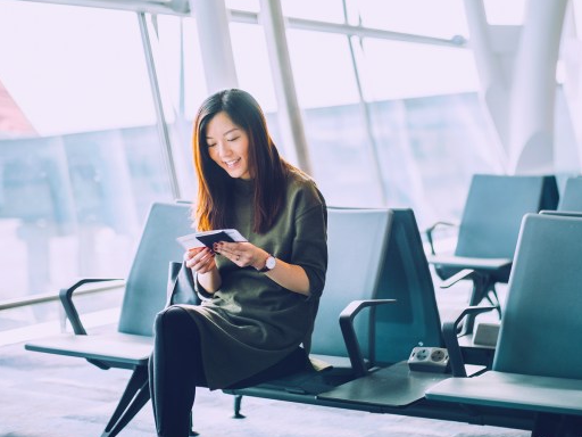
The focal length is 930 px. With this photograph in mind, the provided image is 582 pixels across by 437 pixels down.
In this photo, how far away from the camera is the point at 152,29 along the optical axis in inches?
251

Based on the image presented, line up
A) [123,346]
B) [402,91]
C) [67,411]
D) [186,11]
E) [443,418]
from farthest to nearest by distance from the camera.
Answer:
[402,91] → [186,11] → [67,411] → [123,346] → [443,418]

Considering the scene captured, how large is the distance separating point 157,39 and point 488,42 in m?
3.62

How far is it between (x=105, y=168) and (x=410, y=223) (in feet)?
13.5

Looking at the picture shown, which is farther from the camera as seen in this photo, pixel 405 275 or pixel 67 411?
pixel 67 411

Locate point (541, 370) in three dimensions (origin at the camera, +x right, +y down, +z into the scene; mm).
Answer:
(781, 473, 2895)

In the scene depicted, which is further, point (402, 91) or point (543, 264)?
point (402, 91)

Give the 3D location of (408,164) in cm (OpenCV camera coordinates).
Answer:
(129, -59, 1021)

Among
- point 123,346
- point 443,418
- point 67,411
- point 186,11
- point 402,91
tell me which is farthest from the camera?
point 402,91

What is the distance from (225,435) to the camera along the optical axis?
151 inches

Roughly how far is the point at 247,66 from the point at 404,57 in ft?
7.68

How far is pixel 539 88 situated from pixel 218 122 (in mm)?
6134

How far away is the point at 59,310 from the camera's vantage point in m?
6.13

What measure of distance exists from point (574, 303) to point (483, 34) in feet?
20.3

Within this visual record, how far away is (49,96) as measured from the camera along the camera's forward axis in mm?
6503

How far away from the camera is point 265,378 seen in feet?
9.94

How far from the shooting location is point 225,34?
19.4 ft

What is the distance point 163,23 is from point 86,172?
1.26 m

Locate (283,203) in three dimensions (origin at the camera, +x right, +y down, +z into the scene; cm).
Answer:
(-2, -5, 306)

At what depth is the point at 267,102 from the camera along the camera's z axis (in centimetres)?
794

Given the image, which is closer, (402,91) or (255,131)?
(255,131)

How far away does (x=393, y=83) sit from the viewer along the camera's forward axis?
9.35m

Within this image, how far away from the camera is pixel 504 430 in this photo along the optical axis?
3.66 metres
